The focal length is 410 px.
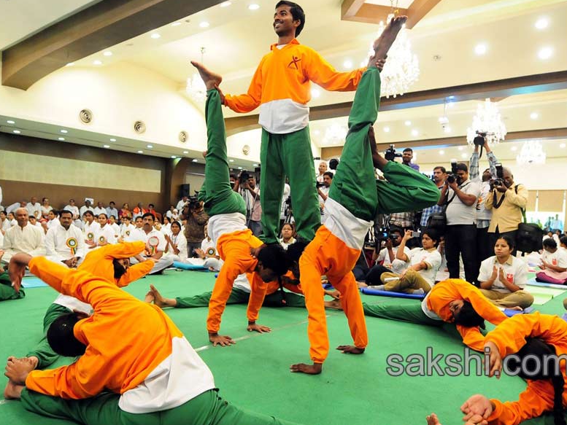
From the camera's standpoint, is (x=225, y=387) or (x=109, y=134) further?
(x=109, y=134)

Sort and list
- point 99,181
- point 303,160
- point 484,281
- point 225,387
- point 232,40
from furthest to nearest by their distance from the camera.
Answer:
point 99,181
point 232,40
point 484,281
point 303,160
point 225,387

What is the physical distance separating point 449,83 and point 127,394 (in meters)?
9.00

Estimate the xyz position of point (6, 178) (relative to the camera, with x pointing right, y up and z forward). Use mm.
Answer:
(-7761, 962, 11366)

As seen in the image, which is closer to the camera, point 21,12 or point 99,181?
point 21,12

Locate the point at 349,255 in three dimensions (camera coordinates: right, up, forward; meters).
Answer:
(0.38, -0.25, 2.34)

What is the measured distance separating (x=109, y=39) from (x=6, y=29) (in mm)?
2172

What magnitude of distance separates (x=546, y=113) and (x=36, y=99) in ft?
41.7

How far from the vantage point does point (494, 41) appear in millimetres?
6957

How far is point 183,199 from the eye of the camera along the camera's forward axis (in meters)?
14.3

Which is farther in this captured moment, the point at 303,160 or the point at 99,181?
the point at 99,181

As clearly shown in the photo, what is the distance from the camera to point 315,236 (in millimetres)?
2423

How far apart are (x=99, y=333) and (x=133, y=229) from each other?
21.2ft

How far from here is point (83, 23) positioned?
22.1 ft

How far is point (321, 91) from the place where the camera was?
10.2 meters

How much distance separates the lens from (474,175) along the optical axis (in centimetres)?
484

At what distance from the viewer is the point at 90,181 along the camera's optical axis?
1319 cm

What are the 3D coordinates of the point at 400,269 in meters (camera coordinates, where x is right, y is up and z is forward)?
(1.52, -0.74, 5.30)

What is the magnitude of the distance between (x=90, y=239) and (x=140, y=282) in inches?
109

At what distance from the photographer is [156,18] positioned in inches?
242

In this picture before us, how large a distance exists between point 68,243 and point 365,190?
16.4 ft

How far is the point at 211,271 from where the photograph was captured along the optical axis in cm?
647

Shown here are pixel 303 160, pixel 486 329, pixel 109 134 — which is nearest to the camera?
pixel 303 160
